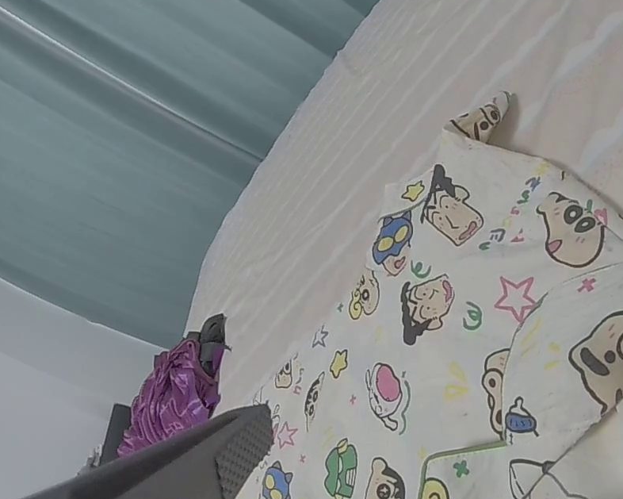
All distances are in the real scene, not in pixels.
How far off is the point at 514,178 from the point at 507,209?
0.019m

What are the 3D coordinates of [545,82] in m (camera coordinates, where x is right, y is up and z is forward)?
(0.158, 0.117, 0.238)

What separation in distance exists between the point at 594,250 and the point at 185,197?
1.936 m

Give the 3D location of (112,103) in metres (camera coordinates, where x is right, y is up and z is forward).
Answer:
(-0.853, 0.566, 1.652)

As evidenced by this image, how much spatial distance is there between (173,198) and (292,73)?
2.703ft

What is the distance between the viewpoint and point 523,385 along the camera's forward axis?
0.518 ft

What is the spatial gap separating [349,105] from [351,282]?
1.393 feet

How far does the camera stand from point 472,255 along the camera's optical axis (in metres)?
0.218

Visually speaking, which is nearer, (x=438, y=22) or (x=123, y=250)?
(x=438, y=22)

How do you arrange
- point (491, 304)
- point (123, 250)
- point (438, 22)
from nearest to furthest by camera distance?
point (491, 304)
point (438, 22)
point (123, 250)

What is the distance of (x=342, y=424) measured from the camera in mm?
318

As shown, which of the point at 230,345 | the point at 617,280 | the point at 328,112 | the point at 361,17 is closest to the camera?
the point at 617,280

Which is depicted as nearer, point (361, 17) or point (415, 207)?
point (415, 207)

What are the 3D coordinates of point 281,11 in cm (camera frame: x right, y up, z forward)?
(-14.8, 82.6, 135.3)

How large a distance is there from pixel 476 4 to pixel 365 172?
9.63 inches

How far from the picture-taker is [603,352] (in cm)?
11.9

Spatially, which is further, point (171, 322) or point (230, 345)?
point (171, 322)

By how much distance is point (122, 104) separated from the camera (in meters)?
1.652

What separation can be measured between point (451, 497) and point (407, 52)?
563mm

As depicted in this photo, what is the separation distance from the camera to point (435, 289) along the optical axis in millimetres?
259

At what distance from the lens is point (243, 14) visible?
1375mm

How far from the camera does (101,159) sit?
183.5 centimetres

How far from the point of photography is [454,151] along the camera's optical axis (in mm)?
242
